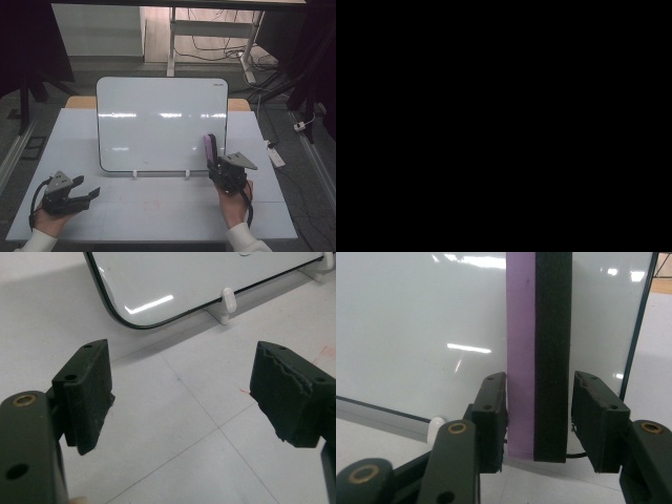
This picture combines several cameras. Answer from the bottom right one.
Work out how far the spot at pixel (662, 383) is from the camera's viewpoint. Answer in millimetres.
roughly 217 mm
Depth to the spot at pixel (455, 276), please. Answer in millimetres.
roughly 154 mm
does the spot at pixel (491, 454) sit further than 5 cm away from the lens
yes
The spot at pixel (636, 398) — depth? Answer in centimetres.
roughly 20.8 cm
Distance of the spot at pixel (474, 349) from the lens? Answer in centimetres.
roughly 15.8 cm
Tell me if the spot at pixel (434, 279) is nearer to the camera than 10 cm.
no
